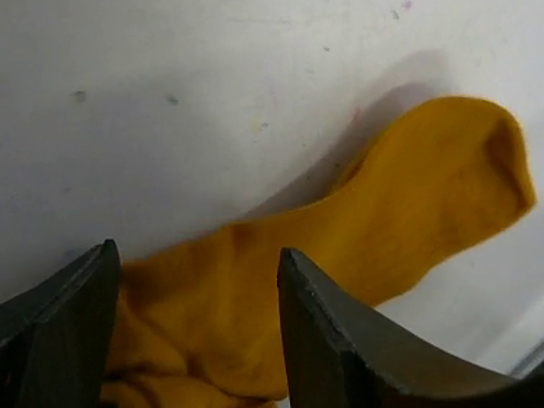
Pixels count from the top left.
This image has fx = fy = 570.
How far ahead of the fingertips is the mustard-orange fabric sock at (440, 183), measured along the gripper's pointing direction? 60 millimetres
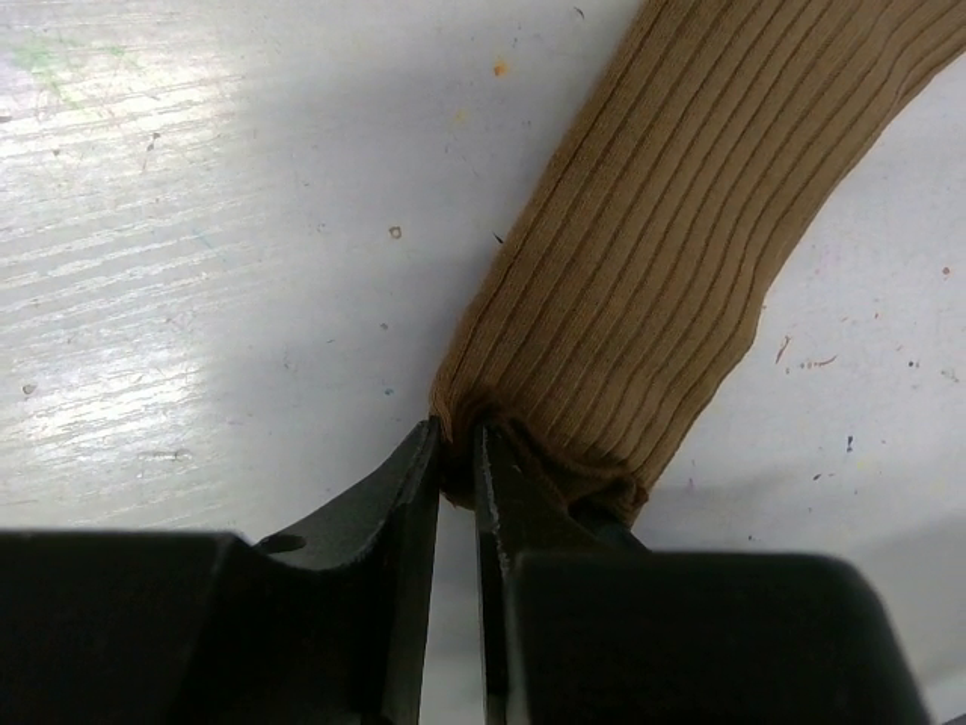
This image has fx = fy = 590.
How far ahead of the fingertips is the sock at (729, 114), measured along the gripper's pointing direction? 65 millimetres
